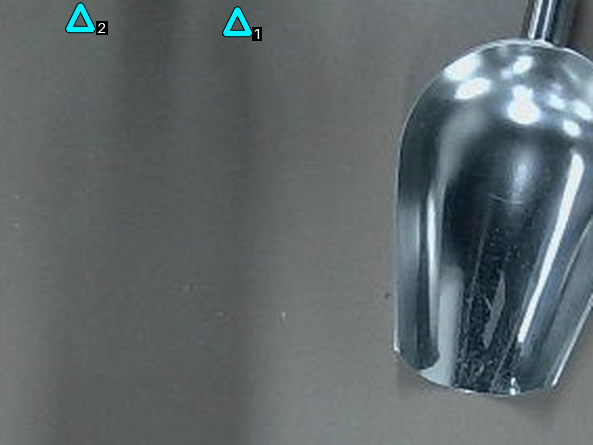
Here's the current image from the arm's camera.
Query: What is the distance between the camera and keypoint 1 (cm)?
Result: 44.1
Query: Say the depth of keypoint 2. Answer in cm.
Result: 44.9
